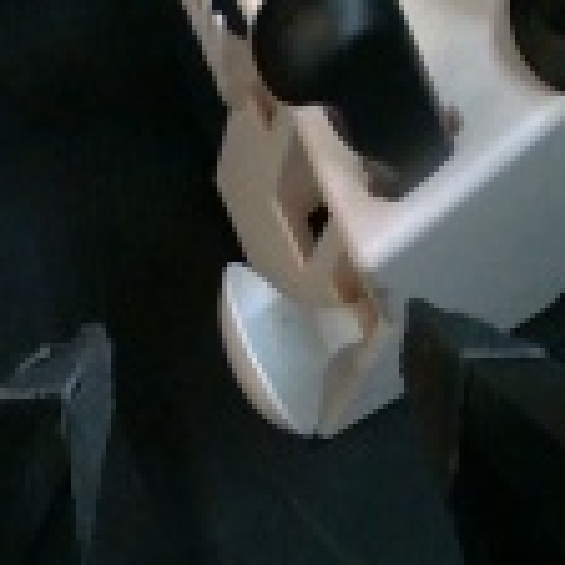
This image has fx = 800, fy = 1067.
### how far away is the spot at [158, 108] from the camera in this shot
Approximately 12.9 inches.

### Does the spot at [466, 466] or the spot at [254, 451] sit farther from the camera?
The spot at [254, 451] is the more distant one.

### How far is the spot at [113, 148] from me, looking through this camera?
About 12.6 inches from the camera.

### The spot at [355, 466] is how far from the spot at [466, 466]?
It's about 6.7 inches.

